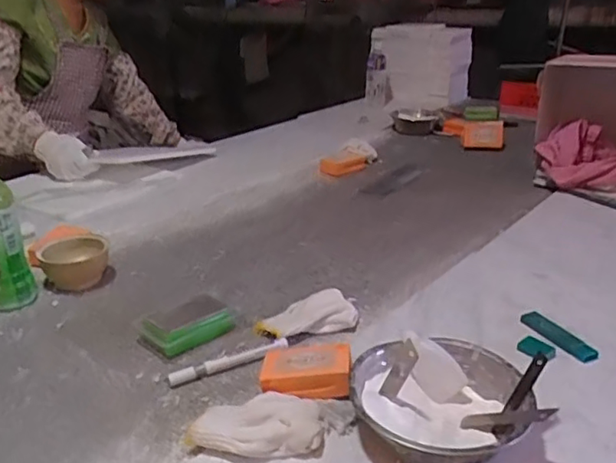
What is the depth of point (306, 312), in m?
0.735
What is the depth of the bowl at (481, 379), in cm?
55.8
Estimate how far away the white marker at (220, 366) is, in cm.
67.7
